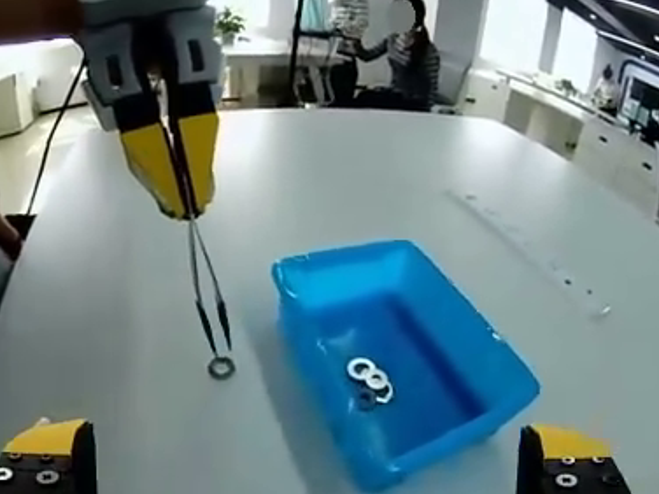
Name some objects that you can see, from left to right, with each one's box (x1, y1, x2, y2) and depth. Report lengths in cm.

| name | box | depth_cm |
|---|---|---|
| metal washer | [207, 356, 235, 380] | 24.7 |
| green potted plant | [214, 7, 245, 46] | 261.2 |
| blue plastic tray | [272, 240, 540, 492] | 24.6 |
| metal washer | [347, 357, 377, 382] | 25.3 |
| metal washer | [363, 368, 391, 392] | 24.4 |
| clear plastic ruler | [447, 191, 612, 319] | 35.3 |
| white cabinet | [459, 72, 510, 121] | 290.1 |

